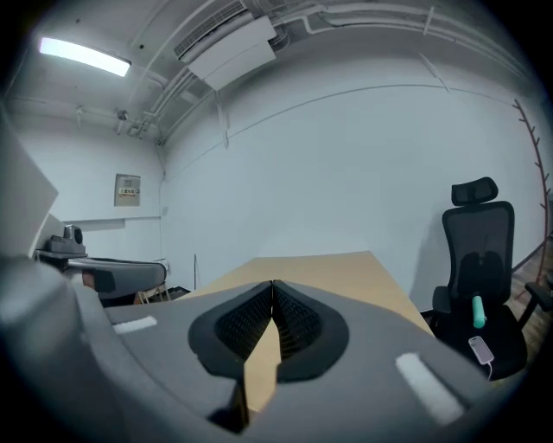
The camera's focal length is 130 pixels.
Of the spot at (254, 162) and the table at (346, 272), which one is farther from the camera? I think the spot at (254, 162).
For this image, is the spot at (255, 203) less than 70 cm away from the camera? no
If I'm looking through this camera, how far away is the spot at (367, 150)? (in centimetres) 78.1 cm from the camera.
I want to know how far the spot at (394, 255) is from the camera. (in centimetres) About 72.5 cm from the camera.
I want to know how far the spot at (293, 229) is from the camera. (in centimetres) It's 102.7 cm away.
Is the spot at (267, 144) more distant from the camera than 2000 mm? no
